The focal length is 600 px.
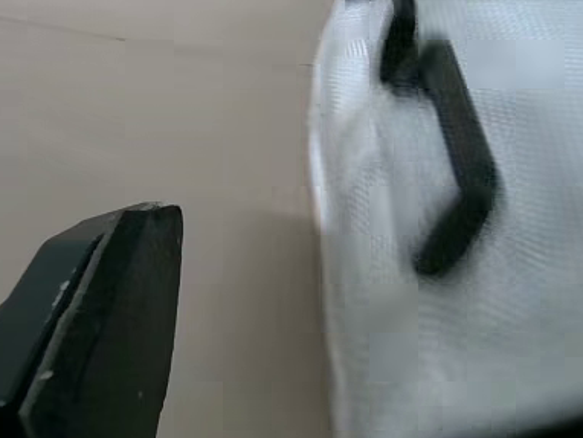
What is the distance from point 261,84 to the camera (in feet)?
0.393

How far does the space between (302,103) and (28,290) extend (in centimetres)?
6.2

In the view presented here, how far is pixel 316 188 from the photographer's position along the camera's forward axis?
10.3cm

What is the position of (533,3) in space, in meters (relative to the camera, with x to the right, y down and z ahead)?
(0.049, -0.043, 0.115)

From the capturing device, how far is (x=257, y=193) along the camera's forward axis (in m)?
0.104

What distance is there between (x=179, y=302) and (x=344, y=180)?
0.115 ft

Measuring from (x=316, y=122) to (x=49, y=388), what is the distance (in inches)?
2.68

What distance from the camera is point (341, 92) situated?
0.111 meters

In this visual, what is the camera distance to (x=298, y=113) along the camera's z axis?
0.113 m

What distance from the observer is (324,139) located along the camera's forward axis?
11.7cm

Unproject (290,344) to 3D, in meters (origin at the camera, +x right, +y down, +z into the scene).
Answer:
(0.000, 0.018, 0.087)

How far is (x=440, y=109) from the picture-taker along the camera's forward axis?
0.088m

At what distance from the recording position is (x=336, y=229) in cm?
10.3

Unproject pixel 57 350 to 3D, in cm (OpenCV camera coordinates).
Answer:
(-2.3, 1.3, 6.2)

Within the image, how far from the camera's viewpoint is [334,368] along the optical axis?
0.333 ft
